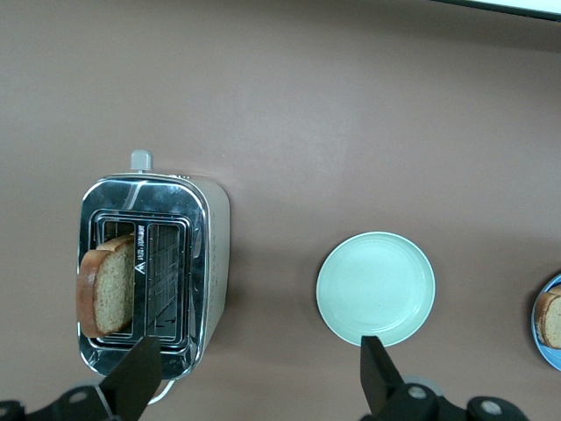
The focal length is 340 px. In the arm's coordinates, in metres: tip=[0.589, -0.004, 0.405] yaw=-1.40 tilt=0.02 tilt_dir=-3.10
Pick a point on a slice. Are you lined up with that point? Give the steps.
Slice: pixel (106, 274)
Where the gripper would land: (278, 223)
Error right in the image ~ -0.183 m
Error up in the image ~ -0.022 m
Image right, in the arm's axes = (cos(yaw), sin(yaw)) = (cos(-1.40), sin(-1.40)) = (0.170, -0.985)
Image up, in the arm's axes = (-sin(yaw), cos(yaw)) = (0.985, 0.170)
Move = error right * image right + error up * image up = -0.183 * (0.170, -0.985) + (-0.022) * (0.985, 0.170) = (-0.053, 0.177) m
Goal = tip + move = (0.589, -0.004) + (-0.053, 0.177) = (0.536, 0.173) m
Distance to move = sqrt((-0.053)**2 + 0.177**2) = 0.185 m
Lined up (within 0.02 m)? 0.185 >= 0.02, so no
